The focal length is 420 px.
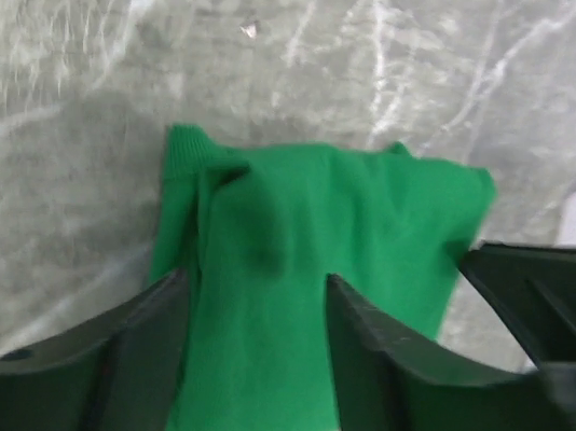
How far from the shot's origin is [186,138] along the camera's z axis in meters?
0.185

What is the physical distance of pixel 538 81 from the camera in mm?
384

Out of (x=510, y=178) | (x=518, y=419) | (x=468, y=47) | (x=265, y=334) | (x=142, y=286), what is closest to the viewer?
(x=518, y=419)

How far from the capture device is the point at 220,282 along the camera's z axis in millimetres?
194

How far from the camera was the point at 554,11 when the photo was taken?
376 millimetres

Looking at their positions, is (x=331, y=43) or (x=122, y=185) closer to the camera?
(x=122, y=185)

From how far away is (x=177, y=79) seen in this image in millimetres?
185

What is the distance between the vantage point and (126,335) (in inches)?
3.37

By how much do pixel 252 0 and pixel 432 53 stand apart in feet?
0.465

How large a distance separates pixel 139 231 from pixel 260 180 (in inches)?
2.32

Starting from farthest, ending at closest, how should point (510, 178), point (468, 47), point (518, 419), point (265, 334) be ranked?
point (510, 178) → point (468, 47) → point (265, 334) → point (518, 419)

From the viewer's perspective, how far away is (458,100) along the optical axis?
31.6cm

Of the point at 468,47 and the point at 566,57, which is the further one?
the point at 566,57

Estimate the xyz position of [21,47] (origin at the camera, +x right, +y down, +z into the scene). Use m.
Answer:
(-0.095, -0.060, 0.148)

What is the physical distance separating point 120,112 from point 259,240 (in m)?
0.081

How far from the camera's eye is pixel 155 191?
18.8cm

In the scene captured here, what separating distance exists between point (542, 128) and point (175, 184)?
370mm

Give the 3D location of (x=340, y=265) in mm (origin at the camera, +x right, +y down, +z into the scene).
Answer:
(28, 27, 230)

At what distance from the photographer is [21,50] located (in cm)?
14.8

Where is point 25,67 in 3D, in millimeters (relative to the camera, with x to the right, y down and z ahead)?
(-95, -54, 150)

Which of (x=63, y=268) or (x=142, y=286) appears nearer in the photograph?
(x=63, y=268)

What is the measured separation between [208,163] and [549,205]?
412 millimetres
